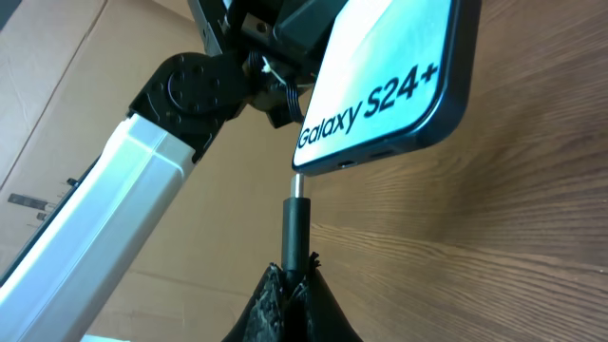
How much distance separates the camera from the surface at (x=368, y=133)?
Answer: 7.9 centimetres, roughly.
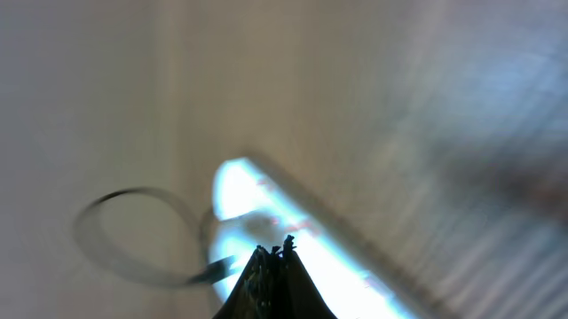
How much distance separates the camera from the surface at (x=360, y=103)?
Answer: 15.7 centimetres, roughly.
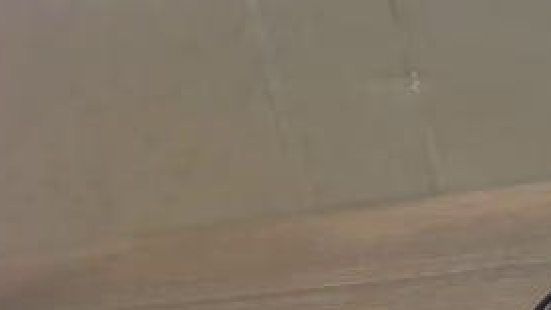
How much distance separates the camera from the surface at (x=52, y=239)?
Answer: 87.5 centimetres, roughly.
